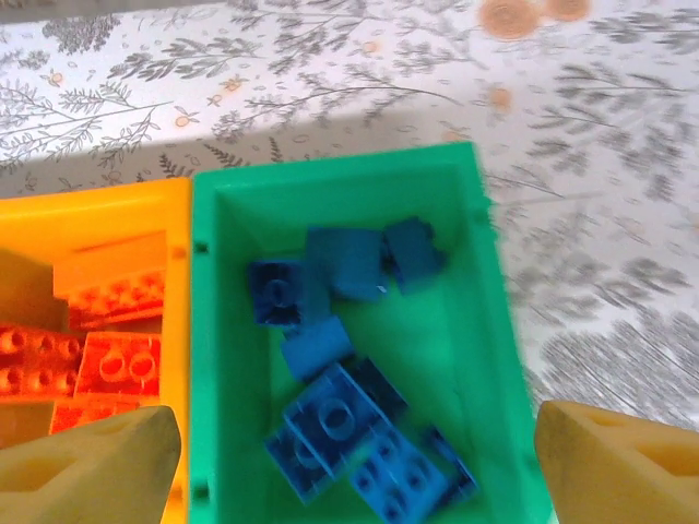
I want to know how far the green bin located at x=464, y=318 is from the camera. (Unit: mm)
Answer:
approximately 192 millimeters
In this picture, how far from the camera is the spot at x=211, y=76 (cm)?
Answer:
approximately 29.4 centimeters
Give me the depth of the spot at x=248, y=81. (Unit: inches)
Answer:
approximately 11.4 inches
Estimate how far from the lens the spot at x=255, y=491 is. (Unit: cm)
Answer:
approximately 18.0 centimeters
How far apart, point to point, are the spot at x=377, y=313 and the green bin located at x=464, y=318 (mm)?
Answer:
approximately 56 millimeters
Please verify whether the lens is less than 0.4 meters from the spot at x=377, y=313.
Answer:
yep
